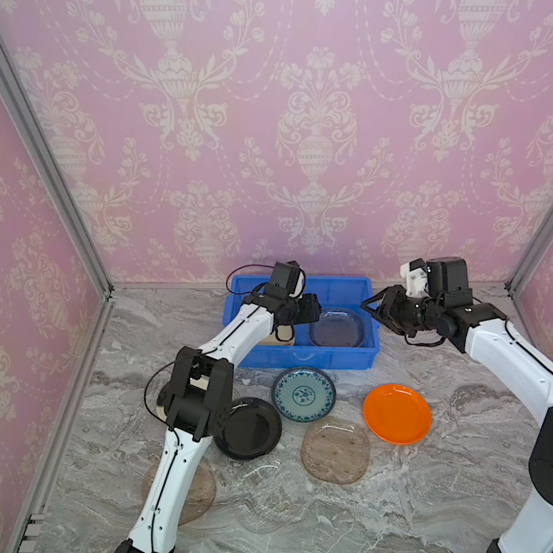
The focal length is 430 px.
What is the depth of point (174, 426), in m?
0.674
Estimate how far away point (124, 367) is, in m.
1.063
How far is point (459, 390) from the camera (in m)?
1.018
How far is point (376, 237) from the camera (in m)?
1.151
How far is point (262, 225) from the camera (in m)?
1.114
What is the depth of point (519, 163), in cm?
98.2
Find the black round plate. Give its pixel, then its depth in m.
(241, 433), 0.946 m
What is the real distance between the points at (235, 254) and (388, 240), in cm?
41.9
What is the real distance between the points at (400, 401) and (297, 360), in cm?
26.0
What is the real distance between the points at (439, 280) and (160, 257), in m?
0.791
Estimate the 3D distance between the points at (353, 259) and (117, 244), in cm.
65.2
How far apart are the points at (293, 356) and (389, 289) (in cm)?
32.5
